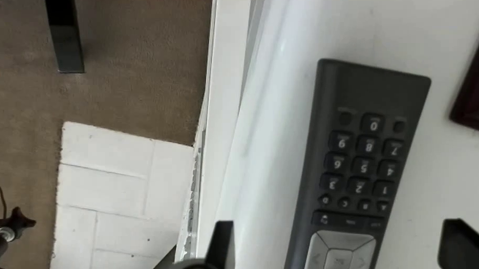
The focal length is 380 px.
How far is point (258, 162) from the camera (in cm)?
20.8
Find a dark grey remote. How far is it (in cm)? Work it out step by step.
Position in the image: (368, 98)
Endpoints: (301, 182), (393, 199)
Apparent size = √((393 − 301)² + (199 − 182)²) = 94 px
True size ≈ 4.5 cm
Distance = focal length × true size ÷ apparent size = 380 × 4.5 ÷ 94 = 18.2 cm
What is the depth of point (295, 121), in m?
0.193
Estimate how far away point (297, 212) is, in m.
0.194
